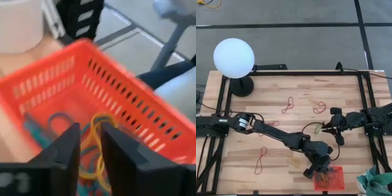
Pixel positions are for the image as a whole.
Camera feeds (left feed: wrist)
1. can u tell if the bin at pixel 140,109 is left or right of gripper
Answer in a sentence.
Aligning the TCP with the bin at pixel 140,109 requires a shift to the right.
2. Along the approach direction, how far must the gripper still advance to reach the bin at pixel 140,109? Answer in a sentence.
Along the gripper's pointing direction, the bin at pixel 140,109 lies ahead of the fingertips by 0.061 meters.
